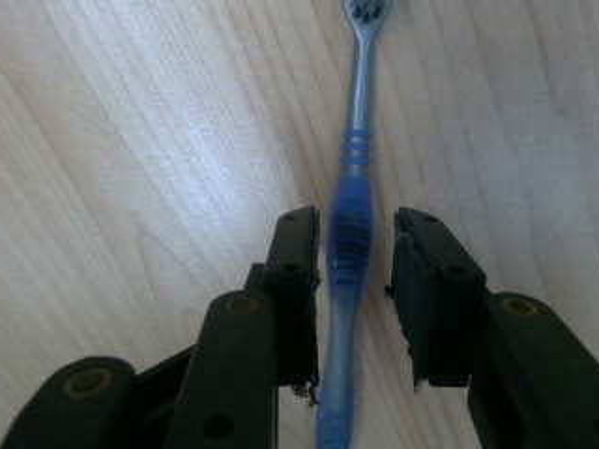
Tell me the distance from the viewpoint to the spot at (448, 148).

0.117 metres

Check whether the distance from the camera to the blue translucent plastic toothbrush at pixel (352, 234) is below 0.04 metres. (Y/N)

N

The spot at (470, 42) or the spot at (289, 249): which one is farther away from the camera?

the spot at (470, 42)

